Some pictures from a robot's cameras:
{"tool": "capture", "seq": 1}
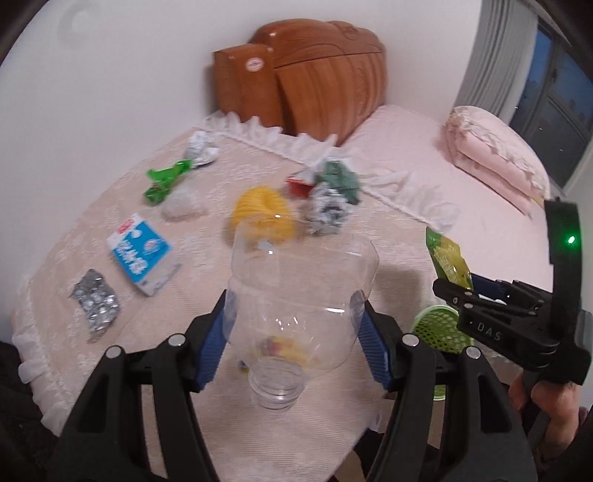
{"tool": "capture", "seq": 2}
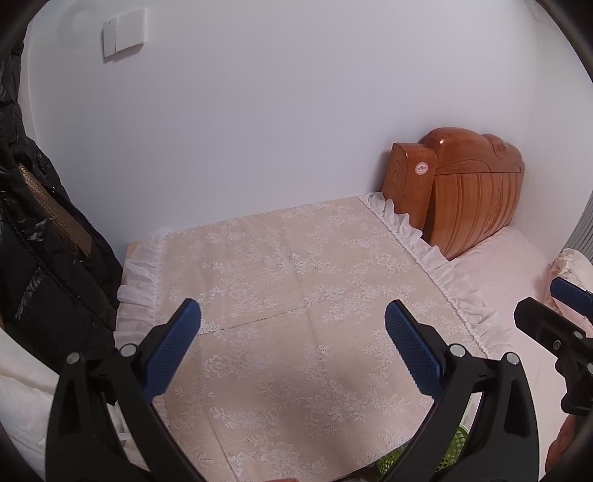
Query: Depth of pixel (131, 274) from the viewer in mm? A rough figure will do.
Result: 411 millimeters
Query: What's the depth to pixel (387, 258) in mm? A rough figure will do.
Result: 489 millimeters
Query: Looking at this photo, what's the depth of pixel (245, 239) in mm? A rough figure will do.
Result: 522 millimeters
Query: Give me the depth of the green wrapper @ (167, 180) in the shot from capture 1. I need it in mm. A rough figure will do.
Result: 326 millimeters
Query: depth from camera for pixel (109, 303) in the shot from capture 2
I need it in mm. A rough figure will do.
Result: 310 millimeters
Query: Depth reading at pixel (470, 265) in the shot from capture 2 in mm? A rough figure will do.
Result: 873 millimeters
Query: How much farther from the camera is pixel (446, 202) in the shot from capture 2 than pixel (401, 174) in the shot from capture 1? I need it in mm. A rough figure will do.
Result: 279 millimeters
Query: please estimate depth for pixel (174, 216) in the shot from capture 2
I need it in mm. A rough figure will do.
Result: 516 millimeters
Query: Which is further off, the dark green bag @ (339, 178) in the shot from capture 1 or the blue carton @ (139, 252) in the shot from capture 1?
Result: the dark green bag
